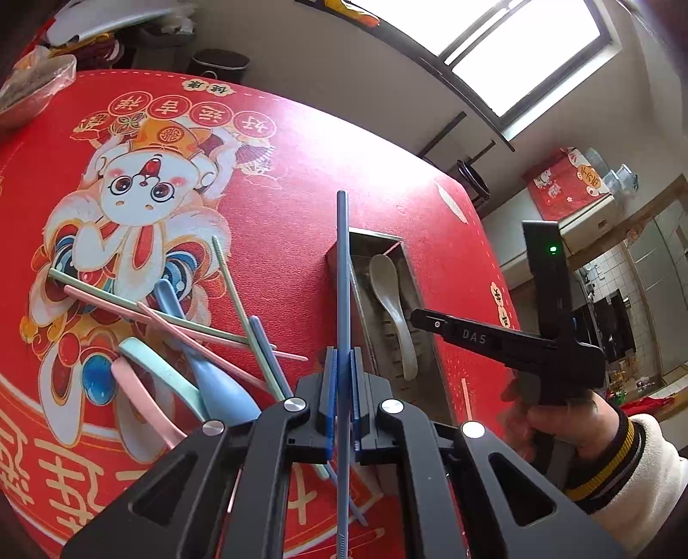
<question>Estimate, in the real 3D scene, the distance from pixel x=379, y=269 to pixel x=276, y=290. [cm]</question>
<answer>12.3 cm.</answer>
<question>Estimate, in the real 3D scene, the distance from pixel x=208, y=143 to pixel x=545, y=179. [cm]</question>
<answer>198.5 cm.</answer>
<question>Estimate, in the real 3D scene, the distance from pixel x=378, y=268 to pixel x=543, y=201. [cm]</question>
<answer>177.7 cm.</answer>
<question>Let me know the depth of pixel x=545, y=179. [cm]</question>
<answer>132.7 cm.</answer>
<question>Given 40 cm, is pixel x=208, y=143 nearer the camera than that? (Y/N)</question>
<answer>Y.</answer>
